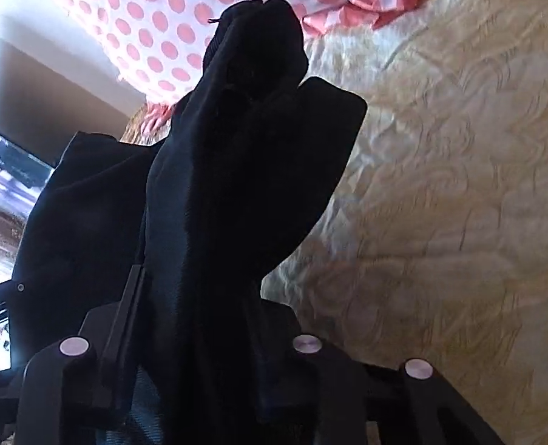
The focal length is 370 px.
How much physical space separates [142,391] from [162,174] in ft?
0.23

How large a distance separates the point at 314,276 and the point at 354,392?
0.16 m

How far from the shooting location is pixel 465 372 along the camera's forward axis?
140mm

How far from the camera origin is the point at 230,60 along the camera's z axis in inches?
4.68

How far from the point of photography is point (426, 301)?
0.17 metres

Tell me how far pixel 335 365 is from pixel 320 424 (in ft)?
0.06

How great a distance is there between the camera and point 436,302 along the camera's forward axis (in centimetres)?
16.7

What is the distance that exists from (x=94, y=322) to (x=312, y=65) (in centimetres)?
31.1

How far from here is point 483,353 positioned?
0.454ft

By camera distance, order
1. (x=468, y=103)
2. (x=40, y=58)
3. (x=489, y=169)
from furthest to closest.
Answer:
(x=40, y=58) > (x=468, y=103) > (x=489, y=169)

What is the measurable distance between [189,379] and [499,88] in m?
0.21

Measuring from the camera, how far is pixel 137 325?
95 millimetres

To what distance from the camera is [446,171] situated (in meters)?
0.19

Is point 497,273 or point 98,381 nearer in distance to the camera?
point 98,381

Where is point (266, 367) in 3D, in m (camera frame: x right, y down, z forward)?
(-0.001, 0.033, 0.081)

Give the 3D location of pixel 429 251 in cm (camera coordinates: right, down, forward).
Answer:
(8.1, 1.6, 18.2)

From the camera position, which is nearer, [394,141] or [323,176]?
[323,176]

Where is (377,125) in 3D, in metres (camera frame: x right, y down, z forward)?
(0.073, -0.064, 0.245)

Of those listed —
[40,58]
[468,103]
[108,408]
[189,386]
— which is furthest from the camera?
[40,58]

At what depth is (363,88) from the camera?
0.27 metres

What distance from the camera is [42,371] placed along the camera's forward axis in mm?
64
